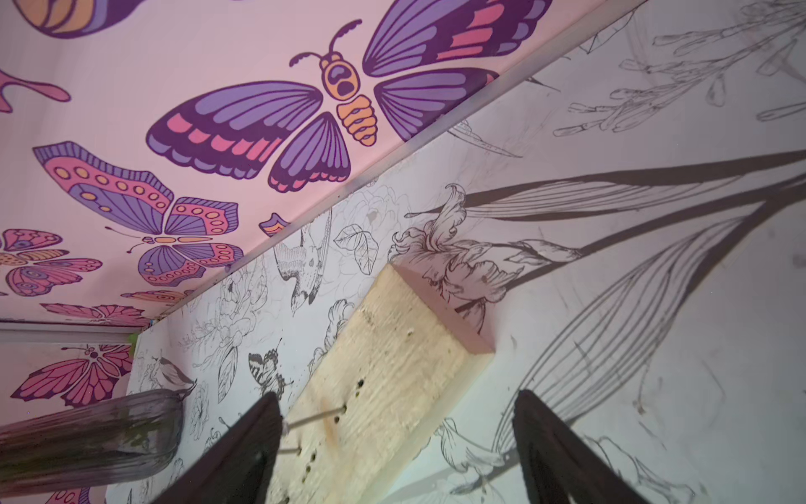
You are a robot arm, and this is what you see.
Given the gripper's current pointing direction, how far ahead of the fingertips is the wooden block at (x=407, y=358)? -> The wooden block at (x=407, y=358): 6.6 centimetres.
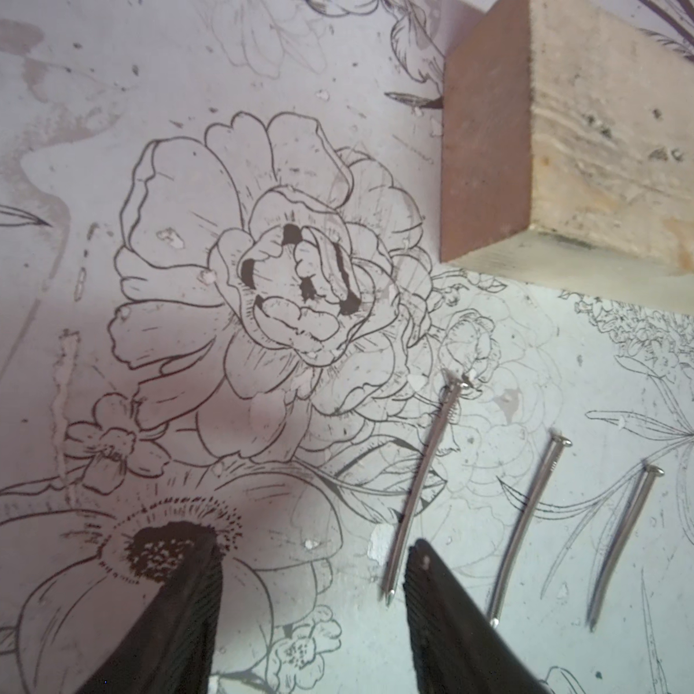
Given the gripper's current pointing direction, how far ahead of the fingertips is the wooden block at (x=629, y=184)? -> The wooden block at (x=629, y=184): 7.4 centimetres.
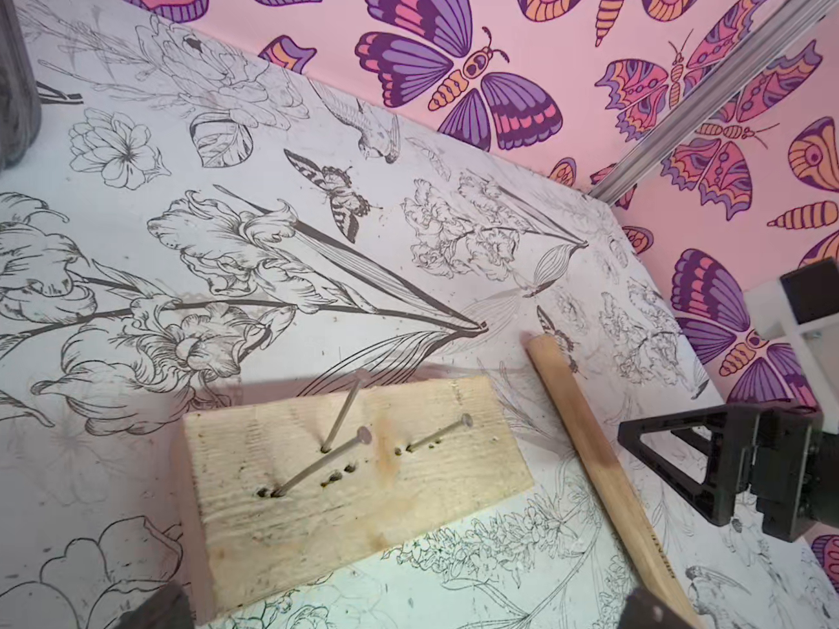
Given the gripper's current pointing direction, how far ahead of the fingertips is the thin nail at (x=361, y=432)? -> The thin nail at (x=361, y=432): 13.1 centimetres.
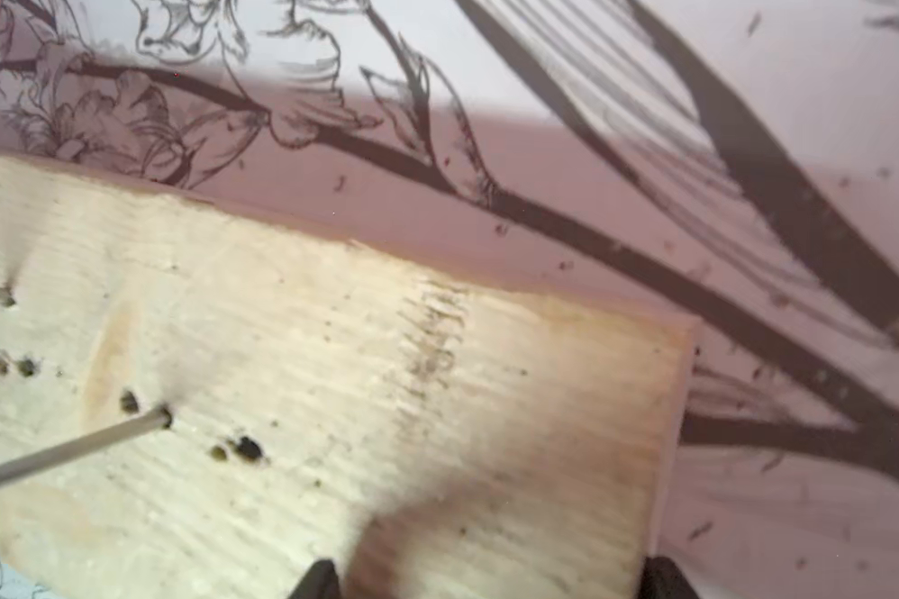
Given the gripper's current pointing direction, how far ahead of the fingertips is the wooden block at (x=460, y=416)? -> The wooden block at (x=460, y=416): 0.6 centimetres.
